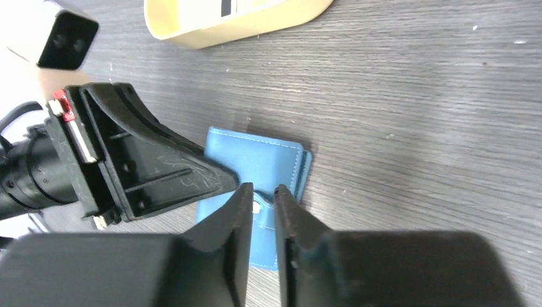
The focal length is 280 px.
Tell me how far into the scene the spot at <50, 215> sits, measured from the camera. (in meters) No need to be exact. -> ~0.56 metres.
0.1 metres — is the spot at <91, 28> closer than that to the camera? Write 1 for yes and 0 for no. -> 0
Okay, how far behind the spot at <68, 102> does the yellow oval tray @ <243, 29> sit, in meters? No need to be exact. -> ~0.04 metres.
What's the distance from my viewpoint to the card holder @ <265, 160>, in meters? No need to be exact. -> ~0.20 metres.
